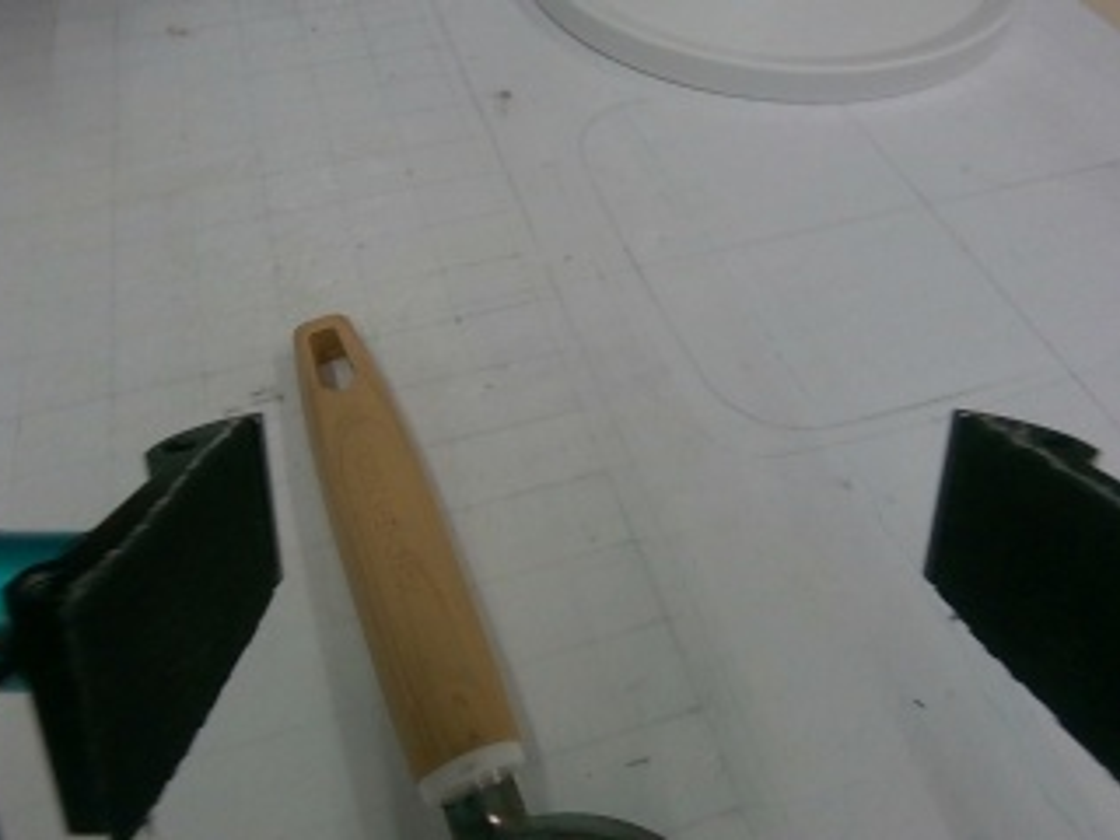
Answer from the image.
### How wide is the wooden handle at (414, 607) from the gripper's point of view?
The wooden handle at (414, 607): about 2.3 cm.

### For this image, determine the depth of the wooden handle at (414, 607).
Close to 14.9 cm.

